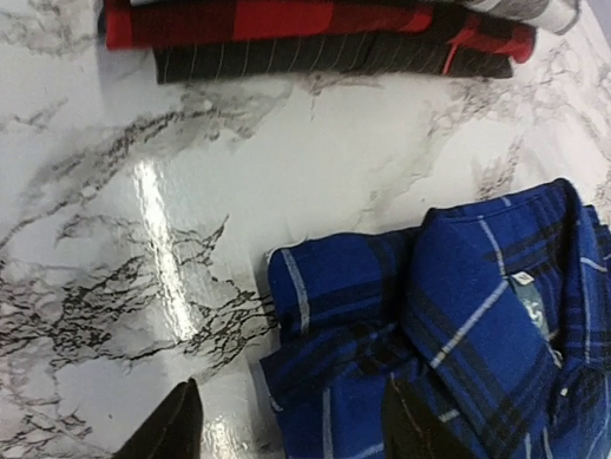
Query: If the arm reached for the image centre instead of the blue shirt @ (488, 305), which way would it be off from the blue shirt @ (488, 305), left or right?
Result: left
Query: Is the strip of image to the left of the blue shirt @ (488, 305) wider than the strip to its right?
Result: yes
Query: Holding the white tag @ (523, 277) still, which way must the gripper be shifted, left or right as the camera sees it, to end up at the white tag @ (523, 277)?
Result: right
